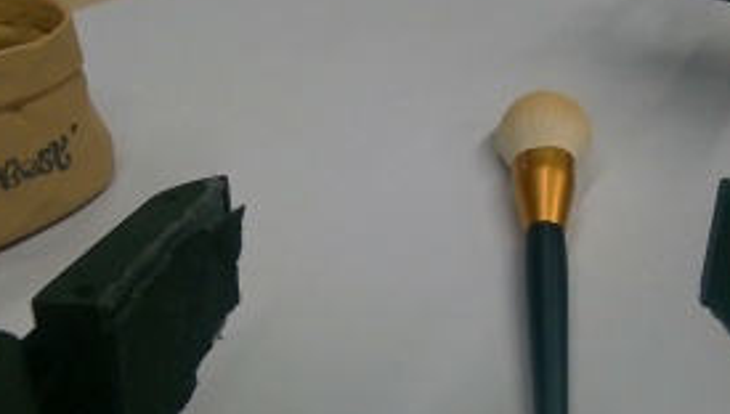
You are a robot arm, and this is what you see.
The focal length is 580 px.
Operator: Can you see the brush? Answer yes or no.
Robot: Yes
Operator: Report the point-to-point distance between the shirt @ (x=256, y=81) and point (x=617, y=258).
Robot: I'd need a view that shows the shirt, and this one doesn't.
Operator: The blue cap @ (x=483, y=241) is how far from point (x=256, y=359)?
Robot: This photo doesn't show any blue cap.
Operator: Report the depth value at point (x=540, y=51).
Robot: Approx. 39.6 cm
